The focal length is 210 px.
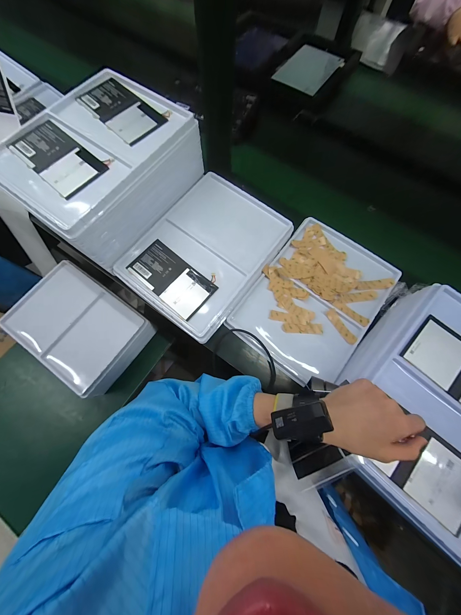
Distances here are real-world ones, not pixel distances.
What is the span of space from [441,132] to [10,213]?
174.9 cm

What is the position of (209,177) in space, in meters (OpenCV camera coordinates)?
(-0.049, -0.308, 0.504)

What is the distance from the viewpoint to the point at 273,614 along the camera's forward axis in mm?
69

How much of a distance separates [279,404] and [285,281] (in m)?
0.257

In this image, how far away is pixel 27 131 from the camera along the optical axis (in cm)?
39.6

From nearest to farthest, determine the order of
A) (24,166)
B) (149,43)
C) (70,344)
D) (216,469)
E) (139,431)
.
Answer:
(216,469)
(139,431)
(24,166)
(70,344)
(149,43)

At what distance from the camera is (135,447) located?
237 millimetres

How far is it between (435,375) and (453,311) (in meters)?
0.124

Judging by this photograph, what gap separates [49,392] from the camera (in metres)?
0.658

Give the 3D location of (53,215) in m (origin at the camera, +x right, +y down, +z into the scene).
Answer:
(-0.283, -0.147, 0.342)

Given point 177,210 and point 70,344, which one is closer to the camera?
point 177,210

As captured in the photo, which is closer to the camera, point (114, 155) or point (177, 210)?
point (114, 155)

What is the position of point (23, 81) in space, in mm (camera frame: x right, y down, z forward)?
(-632, -688, 651)

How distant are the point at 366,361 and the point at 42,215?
59.0cm

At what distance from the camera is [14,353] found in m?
0.648

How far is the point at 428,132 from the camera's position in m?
1.063

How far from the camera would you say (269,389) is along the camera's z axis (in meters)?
0.418

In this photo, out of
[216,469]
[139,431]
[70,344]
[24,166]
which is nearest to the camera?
[216,469]

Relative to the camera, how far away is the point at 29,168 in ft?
1.232

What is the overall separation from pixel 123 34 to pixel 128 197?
1260mm

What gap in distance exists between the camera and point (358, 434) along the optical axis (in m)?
0.267

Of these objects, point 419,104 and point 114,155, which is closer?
point 114,155

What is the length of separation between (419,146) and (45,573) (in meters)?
1.773
